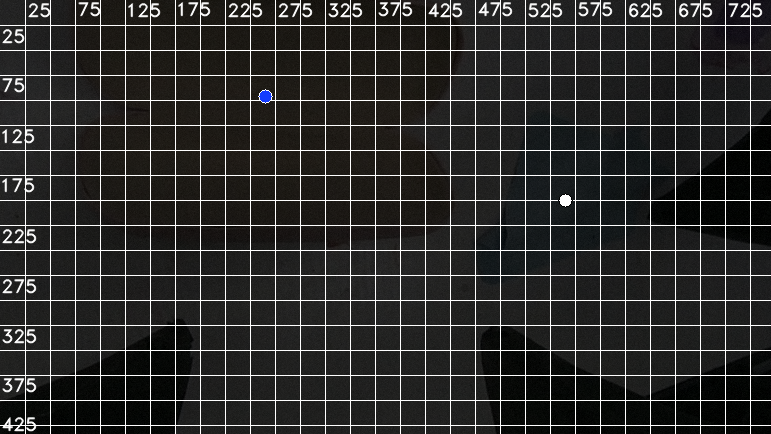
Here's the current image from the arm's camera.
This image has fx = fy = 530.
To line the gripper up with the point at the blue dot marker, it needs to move 3.7 cm to the left.
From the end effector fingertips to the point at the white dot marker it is 23.4 cm.
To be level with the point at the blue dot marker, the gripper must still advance 13.2 cm.
